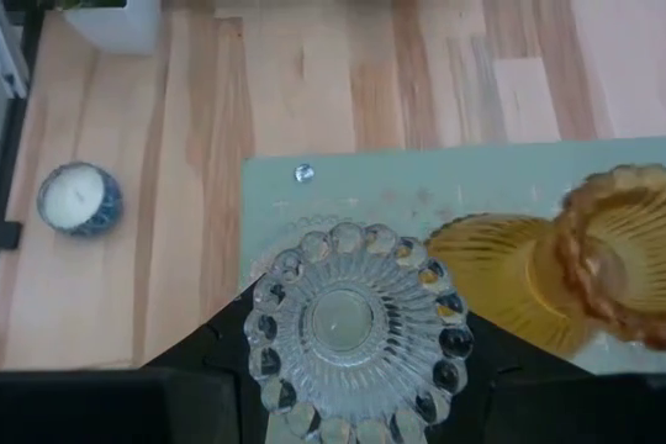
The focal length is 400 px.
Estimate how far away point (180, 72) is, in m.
0.40
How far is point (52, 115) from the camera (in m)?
0.40
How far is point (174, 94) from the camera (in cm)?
38.8
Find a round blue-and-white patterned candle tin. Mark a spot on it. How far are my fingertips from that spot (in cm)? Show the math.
Where the fingertips would meet: pixel (339, 292), depth ≈ 10.9 cm
Round blue-and-white patterned candle tin: pixel (79, 199), depth ≈ 32.5 cm
Ahead = object depth - fingertip depth = 32.5 - 10.9 = 21.6 cm
Right of the fingertips ≈ -19.1 cm
Down from the fingertips ≈ -3.9 cm
Total distance = √(ahead² + right² + down²) = √(21.6² + (-19.1)² + (-3.9)²) = 29.1 cm
